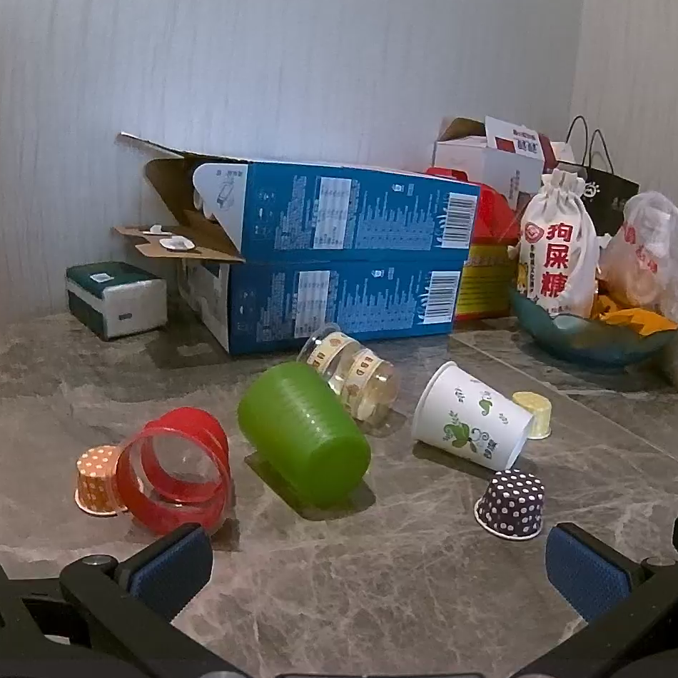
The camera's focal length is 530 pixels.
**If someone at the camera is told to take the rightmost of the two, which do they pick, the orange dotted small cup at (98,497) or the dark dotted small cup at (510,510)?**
the dark dotted small cup

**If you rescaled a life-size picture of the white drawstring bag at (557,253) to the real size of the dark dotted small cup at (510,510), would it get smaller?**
yes

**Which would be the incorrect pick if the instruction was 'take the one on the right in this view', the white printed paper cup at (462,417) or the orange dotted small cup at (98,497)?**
the orange dotted small cup

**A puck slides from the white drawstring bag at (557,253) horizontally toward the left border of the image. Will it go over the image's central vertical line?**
yes

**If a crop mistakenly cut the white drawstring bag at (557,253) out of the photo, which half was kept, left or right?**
left

